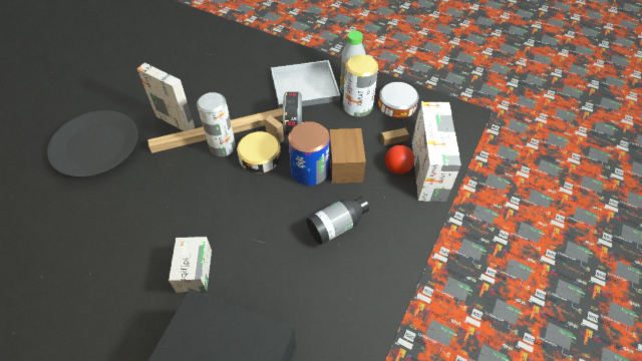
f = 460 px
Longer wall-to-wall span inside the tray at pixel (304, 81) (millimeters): 131
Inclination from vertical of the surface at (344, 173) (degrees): 0
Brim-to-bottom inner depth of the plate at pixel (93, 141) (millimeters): 10
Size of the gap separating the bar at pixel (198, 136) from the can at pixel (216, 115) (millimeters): 7
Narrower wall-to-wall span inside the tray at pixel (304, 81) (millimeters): 115
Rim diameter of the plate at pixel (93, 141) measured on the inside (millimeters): 172
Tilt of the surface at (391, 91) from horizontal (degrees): 0
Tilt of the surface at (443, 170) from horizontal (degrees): 90
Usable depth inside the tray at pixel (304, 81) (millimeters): 14
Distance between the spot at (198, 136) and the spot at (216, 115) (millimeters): 130
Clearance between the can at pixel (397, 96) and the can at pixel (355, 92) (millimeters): 13
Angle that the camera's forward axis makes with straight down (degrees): 36
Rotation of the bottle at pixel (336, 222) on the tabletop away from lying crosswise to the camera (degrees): 32
